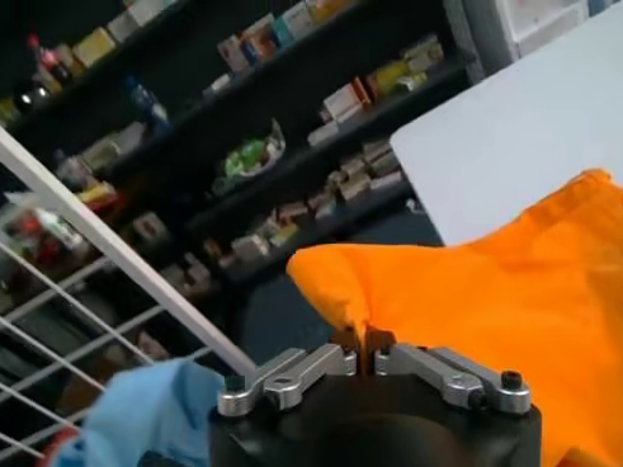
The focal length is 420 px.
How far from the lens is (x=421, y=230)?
1.734 m

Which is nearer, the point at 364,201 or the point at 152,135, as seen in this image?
the point at 152,135

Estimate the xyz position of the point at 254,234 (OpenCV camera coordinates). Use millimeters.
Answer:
(-270, 3, 2028)

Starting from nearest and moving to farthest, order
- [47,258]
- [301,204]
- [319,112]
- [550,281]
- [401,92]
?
[550,281] < [47,258] < [401,92] < [319,112] < [301,204]

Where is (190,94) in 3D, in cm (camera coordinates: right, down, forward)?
(-50.6, -58.6, 179.9)

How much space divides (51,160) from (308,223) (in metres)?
1.178

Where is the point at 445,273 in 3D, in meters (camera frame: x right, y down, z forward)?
(0.095, 0.028, 0.288)

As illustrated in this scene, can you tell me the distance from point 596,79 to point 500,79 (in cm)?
14.0

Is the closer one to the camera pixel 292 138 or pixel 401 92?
pixel 401 92

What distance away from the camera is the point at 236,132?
1887 mm

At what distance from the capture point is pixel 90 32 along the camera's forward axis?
5.434 ft

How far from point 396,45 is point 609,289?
5.465ft

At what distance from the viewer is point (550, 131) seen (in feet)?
1.395

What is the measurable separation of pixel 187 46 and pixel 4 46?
683 millimetres

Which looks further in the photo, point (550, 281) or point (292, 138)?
point (292, 138)

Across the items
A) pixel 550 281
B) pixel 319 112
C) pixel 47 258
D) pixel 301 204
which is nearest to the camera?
pixel 550 281

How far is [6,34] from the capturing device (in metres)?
1.653

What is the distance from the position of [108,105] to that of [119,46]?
41.9 cm

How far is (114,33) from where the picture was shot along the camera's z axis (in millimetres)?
1556

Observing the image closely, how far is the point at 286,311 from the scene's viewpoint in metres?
1.846

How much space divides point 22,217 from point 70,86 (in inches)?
19.19

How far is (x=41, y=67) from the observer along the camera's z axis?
4.949ft

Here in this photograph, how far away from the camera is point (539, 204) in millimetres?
325
